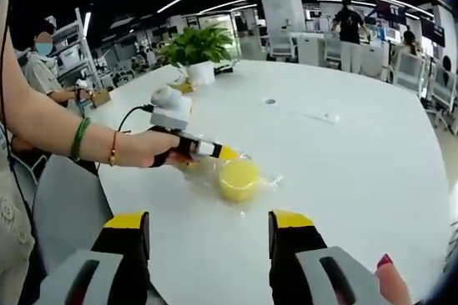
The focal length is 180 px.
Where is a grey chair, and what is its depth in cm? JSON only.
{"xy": [66, 198], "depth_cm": 28.9}
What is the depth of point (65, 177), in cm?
33.6
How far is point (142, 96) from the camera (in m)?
1.087
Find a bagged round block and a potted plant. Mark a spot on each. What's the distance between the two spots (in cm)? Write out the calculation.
Bagged round block: pixel (238, 179), depth ≈ 31.2 cm
Potted plant: pixel (198, 48), depth ≈ 78.9 cm
Offset across the image ≈ 52.2 cm
Depth offset = 78.9 − 31.2 = 47.7 cm
Total distance = √(offset across the image² + depth offset²) = √(52.2² + 47.7²) = 70.7 cm
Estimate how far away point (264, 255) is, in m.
0.214
